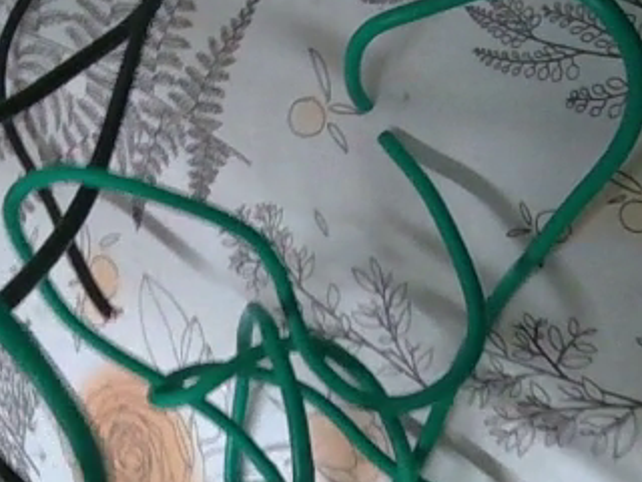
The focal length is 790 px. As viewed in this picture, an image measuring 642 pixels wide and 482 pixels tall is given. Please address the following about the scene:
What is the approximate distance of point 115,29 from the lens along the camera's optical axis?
0.183 meters

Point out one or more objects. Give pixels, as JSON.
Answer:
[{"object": "green cable", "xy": [265, 364]}]

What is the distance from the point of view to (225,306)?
16.9 cm

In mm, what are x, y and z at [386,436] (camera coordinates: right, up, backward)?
(12, -37, -151)

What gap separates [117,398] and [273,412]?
0.148 ft

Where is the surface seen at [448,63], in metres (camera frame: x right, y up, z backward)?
(0.022, 0.032, -0.144)

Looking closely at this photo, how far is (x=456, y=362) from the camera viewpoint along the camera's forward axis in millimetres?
142

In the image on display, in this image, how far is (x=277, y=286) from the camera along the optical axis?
0.158 m

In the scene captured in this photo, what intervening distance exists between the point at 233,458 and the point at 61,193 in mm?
80

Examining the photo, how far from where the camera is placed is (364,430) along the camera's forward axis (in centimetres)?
15.3

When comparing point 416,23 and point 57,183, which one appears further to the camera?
point 57,183

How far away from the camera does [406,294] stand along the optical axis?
14.8 cm

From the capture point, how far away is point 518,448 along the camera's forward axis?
13.9 centimetres

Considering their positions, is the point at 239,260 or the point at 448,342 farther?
the point at 239,260

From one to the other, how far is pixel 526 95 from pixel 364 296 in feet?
0.152

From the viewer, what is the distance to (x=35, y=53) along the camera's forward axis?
0.199 meters

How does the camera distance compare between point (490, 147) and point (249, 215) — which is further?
point (249, 215)
